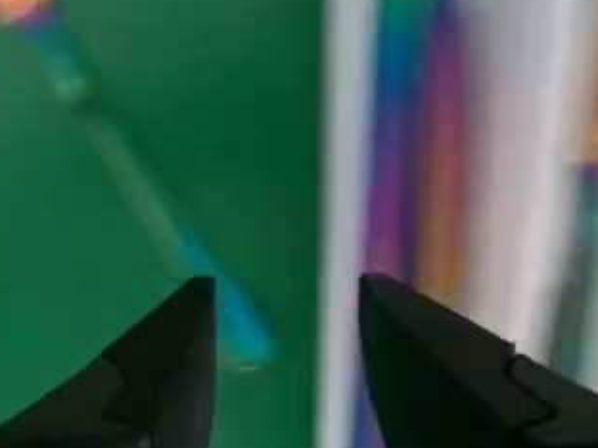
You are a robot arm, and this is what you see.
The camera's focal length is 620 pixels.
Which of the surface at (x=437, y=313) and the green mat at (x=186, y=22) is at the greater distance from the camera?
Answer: green mat at (x=186, y=22)
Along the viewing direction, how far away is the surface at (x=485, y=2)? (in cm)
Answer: 18.1
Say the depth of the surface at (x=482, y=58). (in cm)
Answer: 18.7
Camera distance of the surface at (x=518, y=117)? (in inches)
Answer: 7.3
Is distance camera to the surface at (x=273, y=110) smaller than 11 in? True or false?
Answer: true
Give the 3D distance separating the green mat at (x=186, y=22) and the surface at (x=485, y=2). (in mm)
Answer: 90
